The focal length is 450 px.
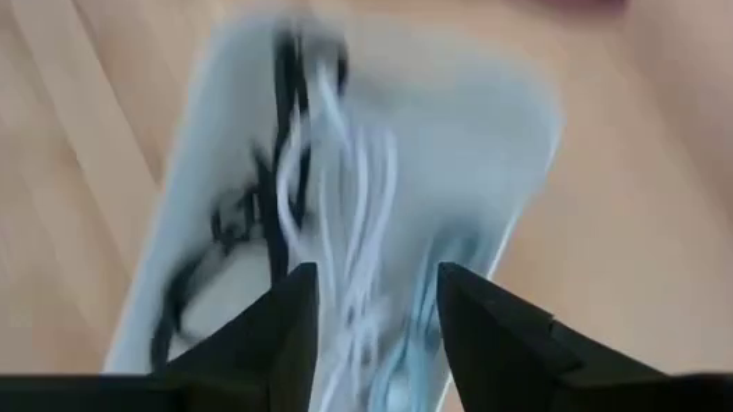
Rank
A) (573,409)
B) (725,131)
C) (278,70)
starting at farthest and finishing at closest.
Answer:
(278,70) > (725,131) > (573,409)

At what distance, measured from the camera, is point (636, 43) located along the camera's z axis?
217 mm

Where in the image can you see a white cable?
(351,177)

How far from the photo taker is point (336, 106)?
24.6cm

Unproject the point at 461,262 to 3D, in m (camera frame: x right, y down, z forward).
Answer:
(0.048, 0.029, 0.234)

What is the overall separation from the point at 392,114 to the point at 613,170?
111 millimetres

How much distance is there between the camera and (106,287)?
278 millimetres

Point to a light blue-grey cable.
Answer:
(417, 345)

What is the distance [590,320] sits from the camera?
0.221 m

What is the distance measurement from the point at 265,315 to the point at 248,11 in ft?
0.766

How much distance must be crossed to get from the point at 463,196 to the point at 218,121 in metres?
0.146

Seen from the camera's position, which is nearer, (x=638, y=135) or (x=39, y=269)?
(x=638, y=135)

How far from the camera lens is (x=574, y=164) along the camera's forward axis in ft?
0.732

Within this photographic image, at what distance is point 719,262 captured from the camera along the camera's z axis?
20.9 cm

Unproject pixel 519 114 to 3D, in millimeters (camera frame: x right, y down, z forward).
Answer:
(76, -46, 228)

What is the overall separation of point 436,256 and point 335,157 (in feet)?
0.248

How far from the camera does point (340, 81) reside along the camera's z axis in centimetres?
24.7

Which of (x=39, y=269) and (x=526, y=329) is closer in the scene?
(x=526, y=329)

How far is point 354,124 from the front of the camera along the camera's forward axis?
244mm
